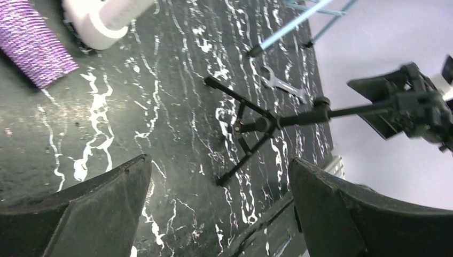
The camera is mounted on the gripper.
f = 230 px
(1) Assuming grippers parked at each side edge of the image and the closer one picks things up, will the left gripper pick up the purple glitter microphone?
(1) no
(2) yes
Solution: 2
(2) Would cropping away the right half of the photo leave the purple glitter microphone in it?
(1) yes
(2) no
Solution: 1
